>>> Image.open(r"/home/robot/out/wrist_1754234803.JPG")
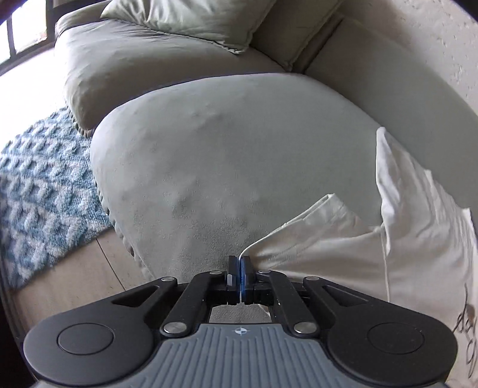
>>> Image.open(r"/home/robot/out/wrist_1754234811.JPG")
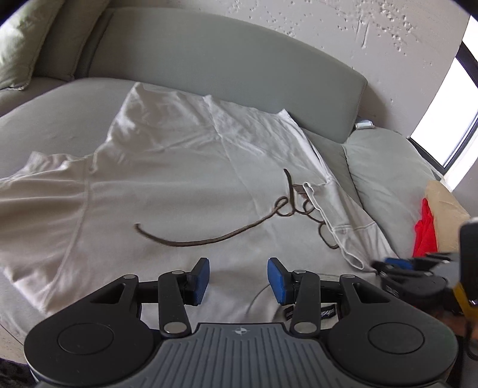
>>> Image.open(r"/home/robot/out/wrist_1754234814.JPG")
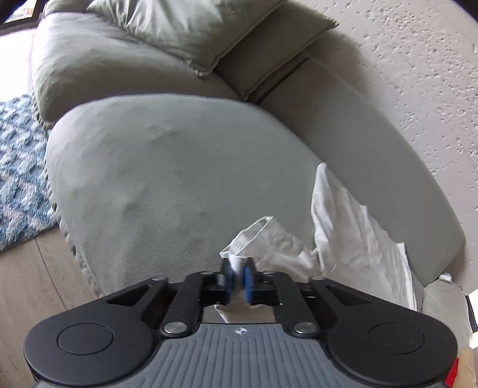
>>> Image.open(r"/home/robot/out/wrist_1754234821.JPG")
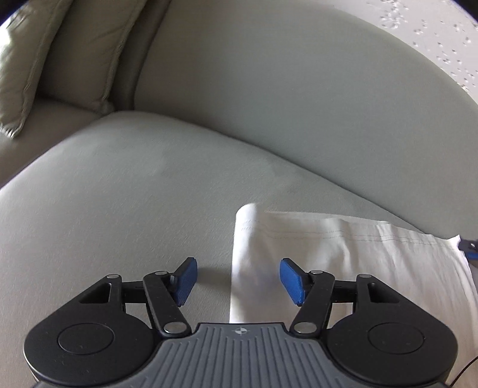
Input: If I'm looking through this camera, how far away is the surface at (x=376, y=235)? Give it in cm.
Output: 22.8 cm, roughly.
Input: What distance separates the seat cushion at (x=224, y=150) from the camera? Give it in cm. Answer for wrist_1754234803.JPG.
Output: Around 23.5 cm.
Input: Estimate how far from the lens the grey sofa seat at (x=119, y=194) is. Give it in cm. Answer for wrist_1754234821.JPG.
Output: Close to 19.1 cm.
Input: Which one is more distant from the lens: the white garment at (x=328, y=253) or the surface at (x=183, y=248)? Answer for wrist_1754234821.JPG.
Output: The farther one is the white garment at (x=328, y=253).
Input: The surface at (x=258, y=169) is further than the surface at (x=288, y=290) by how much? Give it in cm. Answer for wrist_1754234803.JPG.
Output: The surface at (x=258, y=169) is 14.5 cm farther back.
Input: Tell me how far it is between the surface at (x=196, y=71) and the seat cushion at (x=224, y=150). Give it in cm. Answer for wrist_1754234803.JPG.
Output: ~29.2 cm
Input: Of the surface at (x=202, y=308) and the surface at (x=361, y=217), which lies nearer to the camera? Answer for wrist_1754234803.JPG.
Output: Going with the surface at (x=202, y=308).
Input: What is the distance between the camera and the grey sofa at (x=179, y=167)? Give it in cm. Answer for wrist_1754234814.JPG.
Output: 24.6 cm or so.
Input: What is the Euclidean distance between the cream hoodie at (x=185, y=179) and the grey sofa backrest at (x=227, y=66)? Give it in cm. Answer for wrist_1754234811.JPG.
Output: Around 43.7 cm.
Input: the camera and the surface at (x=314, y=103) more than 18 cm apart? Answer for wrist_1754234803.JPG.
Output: yes
